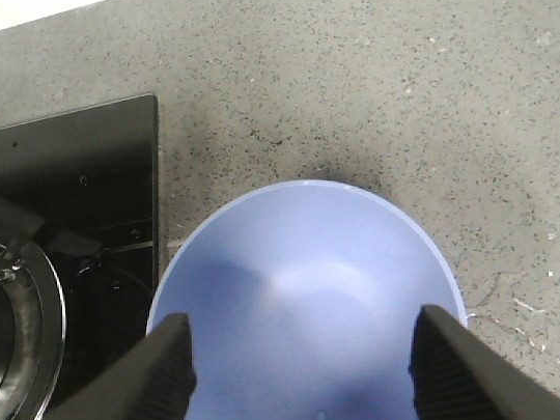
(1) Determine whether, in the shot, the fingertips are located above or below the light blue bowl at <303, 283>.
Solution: below
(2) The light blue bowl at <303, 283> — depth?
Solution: 304 mm
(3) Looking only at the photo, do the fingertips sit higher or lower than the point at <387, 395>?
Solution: higher
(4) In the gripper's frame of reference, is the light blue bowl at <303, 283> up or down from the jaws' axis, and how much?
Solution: down by 78 mm
